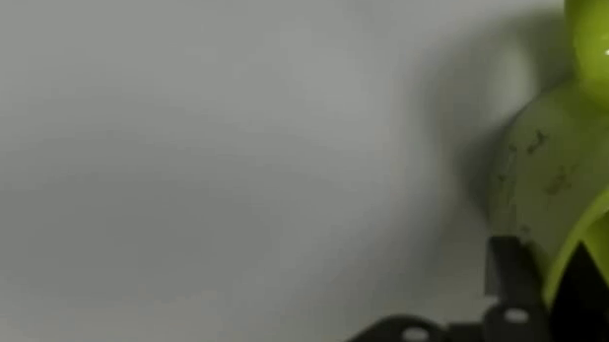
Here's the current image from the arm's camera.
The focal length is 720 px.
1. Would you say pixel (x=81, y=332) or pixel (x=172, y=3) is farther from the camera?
pixel (x=81, y=332)
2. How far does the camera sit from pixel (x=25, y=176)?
0.256 metres
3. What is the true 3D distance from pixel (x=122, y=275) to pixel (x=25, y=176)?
0.046 metres
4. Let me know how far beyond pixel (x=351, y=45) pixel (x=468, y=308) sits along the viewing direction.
0.035 metres
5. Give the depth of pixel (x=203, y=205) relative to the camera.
0.253 metres
